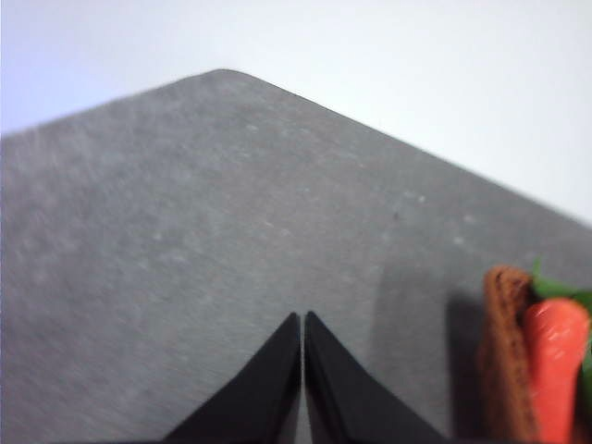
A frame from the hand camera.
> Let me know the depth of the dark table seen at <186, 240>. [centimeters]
About 32.9 centimeters.
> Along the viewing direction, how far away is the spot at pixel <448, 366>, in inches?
It's about 12.4 inches away.
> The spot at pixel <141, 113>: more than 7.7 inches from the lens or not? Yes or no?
Yes.
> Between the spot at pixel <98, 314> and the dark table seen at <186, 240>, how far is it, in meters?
Straight line: 0.093 meters.
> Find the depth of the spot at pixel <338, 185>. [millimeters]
Roughly 501 millimeters.
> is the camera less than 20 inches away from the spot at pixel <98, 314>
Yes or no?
Yes.
